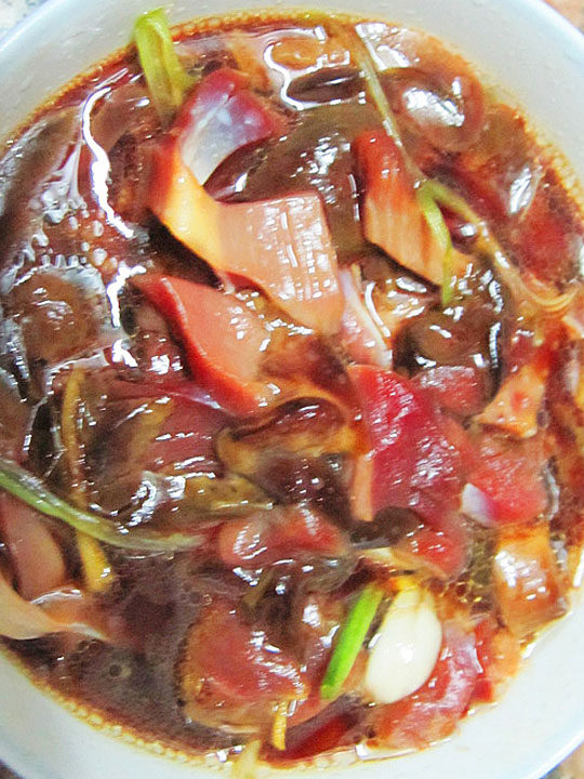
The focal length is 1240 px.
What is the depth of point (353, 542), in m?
0.271
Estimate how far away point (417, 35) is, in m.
0.275
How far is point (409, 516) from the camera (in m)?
0.273
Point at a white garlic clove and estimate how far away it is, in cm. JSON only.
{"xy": [403, 647], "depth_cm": 27.6}
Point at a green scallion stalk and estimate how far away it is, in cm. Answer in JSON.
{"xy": [439, 236], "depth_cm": 26.7}
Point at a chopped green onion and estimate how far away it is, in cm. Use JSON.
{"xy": [498, 252], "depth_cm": 27.8}
